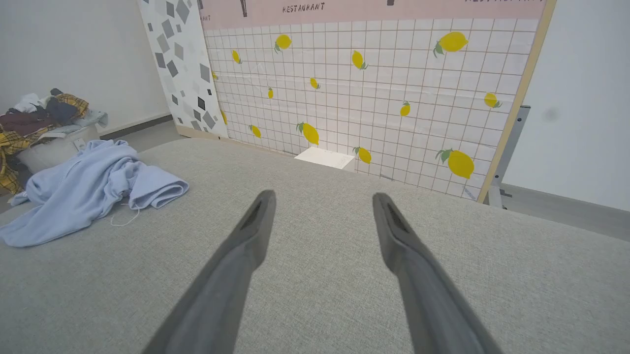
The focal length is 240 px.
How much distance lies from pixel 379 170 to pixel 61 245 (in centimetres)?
90.0

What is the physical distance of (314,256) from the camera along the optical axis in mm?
280

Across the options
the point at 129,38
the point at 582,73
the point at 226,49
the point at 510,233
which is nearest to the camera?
the point at 510,233

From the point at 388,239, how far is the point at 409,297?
0.022 m

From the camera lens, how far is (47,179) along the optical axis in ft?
1.276

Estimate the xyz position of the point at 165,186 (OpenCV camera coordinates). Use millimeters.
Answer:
(-236, 16, 377)

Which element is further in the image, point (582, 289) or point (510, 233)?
point (510, 233)

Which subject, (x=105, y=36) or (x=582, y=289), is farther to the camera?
(x=105, y=36)

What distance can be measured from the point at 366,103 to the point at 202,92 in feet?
3.149

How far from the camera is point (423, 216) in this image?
342 millimetres

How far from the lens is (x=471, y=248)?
0.943 ft

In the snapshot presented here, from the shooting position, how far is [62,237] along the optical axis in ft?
1.081

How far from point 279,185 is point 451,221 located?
0.873 ft

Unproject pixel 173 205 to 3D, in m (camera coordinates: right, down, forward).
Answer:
(-0.221, 0.046, 0.373)

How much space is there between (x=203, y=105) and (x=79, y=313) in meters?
1.340

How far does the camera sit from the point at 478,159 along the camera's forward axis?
767 millimetres

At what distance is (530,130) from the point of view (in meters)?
0.809

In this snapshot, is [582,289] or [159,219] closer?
[582,289]

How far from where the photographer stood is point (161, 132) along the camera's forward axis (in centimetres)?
177.3

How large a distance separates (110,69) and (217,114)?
932mm

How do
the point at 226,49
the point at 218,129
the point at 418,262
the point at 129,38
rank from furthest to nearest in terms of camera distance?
the point at 129,38 > the point at 218,129 > the point at 226,49 > the point at 418,262

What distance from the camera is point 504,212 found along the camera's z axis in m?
0.358

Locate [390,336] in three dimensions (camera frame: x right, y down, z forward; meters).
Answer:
(0.063, 0.137, 0.205)
